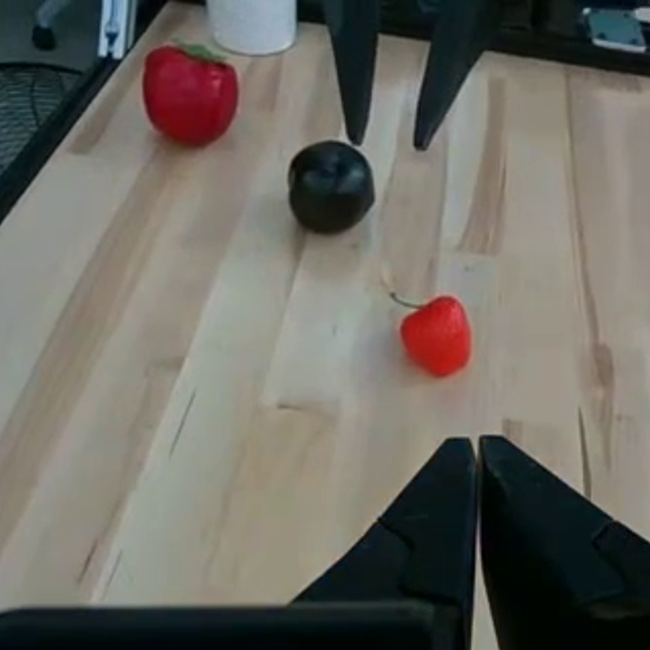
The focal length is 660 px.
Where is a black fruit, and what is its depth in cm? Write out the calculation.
Pixel: (330, 187)
Edge pixels: (332, 141), (332, 234)
Span in the image = 234 - 141 = 93 px
Actual span ≈ 5.8 cm
Depth = focal length × actual span / span in the image = 660 × 5.8 / 93 = 41.2 cm
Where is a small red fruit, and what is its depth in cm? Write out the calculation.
Pixel: (435, 336)
Edge pixels: (428, 302), (444, 377)
Span in the image = √((444 - 428)² + (377 - 302)²) = 77 px
Actual span ≈ 4.3 cm
Depth = focal length × actual span / span in the image = 660 × 4.3 / 77 = 36.9 cm
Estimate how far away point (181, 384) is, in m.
0.352
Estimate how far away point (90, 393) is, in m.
0.342
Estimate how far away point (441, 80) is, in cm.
24.6
